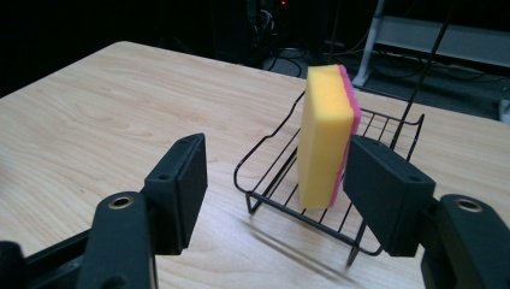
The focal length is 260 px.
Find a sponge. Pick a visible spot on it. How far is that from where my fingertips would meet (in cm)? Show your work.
Where the fingertips would meet: at (275, 159), depth ≈ 11.2 cm
Sponge: at (332, 113), depth ≈ 17.2 cm
Forward = object depth - fingertip depth = 17.2 - 11.2 = 6.0 cm
Right of the fingertips ≈ 4.3 cm
Down from the fingertips ≈ -2.7 cm
Total distance = √(forward² + right² + down²) = √(6.0² + 4.3² + (-2.7)²) = 7.9 cm
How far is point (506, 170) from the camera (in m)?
0.307
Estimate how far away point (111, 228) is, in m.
0.056
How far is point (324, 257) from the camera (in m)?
0.245
